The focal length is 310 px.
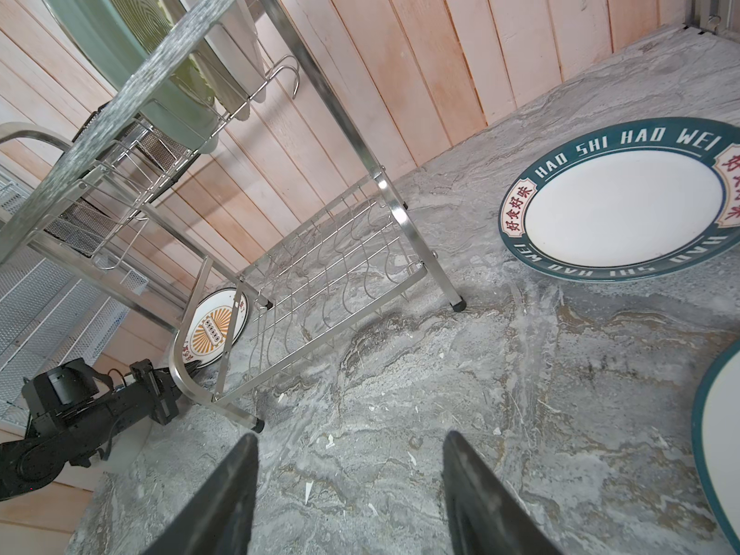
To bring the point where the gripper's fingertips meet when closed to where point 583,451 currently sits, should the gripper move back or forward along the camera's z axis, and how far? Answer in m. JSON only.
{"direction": "forward", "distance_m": 0.141}

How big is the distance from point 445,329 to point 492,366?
6.6 cm

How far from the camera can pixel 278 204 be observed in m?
0.693

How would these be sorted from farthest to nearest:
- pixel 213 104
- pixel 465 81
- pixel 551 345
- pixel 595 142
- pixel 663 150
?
pixel 465 81
pixel 595 142
pixel 663 150
pixel 551 345
pixel 213 104

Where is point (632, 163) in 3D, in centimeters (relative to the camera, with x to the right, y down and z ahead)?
(27.3, -11.2, 34.3)

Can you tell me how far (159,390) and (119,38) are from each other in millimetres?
480

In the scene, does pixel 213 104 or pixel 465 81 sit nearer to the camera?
pixel 213 104

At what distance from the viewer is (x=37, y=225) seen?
0.215m

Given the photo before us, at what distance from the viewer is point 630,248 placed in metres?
0.295

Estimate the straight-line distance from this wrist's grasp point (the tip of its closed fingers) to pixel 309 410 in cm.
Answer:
32.7

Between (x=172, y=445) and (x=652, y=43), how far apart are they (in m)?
0.916

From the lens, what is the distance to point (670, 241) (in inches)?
10.98

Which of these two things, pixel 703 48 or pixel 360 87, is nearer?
pixel 703 48

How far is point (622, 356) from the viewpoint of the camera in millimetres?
256

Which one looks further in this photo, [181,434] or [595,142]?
[181,434]

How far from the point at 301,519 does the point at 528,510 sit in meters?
0.217

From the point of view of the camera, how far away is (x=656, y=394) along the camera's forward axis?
23.4cm

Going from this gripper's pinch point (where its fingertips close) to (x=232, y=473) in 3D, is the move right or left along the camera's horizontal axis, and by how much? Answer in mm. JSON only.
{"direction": "left", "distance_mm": 25}

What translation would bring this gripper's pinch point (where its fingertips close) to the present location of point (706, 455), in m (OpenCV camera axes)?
(0.198, 0.045, 0.098)

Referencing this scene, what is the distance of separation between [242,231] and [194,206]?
0.118 meters

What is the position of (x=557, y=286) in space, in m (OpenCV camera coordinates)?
(0.181, 0.008, 0.316)

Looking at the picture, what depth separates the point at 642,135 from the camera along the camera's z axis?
1.127ft

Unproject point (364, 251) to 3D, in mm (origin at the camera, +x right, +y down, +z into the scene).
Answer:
(-14, -42, 534)

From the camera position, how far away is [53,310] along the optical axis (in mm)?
585

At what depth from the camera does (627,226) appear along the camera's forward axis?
1.013ft

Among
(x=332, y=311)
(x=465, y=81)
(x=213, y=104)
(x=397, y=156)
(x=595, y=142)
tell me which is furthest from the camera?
(x=397, y=156)

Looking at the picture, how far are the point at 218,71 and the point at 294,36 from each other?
66 mm
